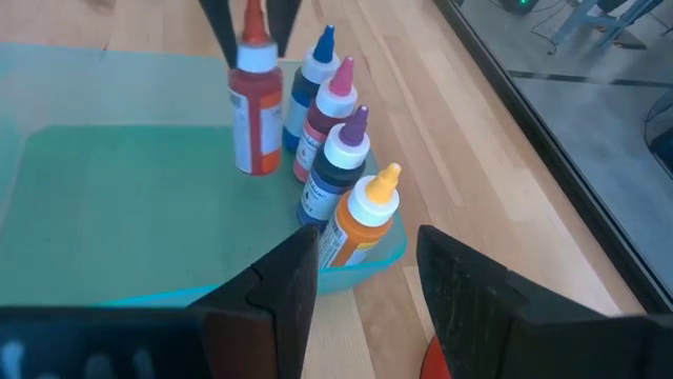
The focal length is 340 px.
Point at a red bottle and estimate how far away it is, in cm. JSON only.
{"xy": [256, 77], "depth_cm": 20.9}
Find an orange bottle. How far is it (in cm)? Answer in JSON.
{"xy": [359, 226], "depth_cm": 20.1}
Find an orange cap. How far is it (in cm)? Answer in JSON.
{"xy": [256, 37], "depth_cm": 20.1}
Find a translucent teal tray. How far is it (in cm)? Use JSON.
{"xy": [137, 217], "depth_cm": 24.8}
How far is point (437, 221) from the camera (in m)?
0.323
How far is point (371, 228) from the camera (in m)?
0.201
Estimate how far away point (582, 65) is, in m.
2.491
